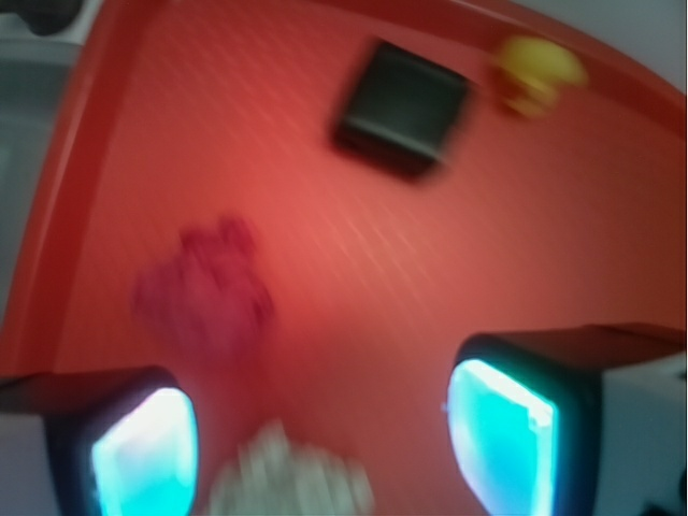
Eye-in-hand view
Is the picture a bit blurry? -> Yes, the picture is blurry.
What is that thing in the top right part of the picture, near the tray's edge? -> A small yellow object
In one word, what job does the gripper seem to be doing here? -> Picking
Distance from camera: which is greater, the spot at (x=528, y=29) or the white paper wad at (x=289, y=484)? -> The spot at (x=528, y=29).
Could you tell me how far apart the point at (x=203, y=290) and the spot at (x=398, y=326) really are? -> 84 mm.
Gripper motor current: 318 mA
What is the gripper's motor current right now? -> The gripper motor current is 318 mA.
